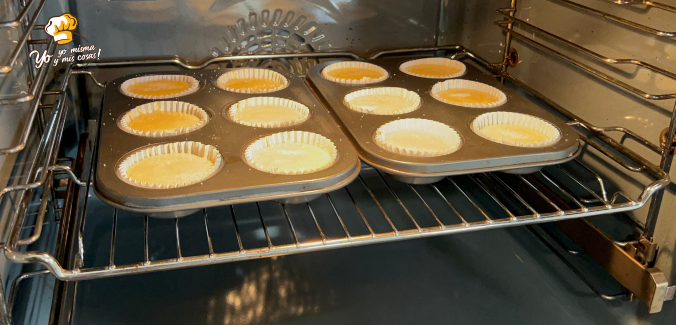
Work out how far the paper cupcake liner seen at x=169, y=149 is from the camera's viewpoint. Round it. It's about 54 centimetres away.
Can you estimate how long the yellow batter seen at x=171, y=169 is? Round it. Roughly 6 centimetres.
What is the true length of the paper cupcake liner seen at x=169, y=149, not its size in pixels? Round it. I'd say 8 centimetres.
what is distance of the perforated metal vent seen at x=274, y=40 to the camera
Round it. It's 71 centimetres away.
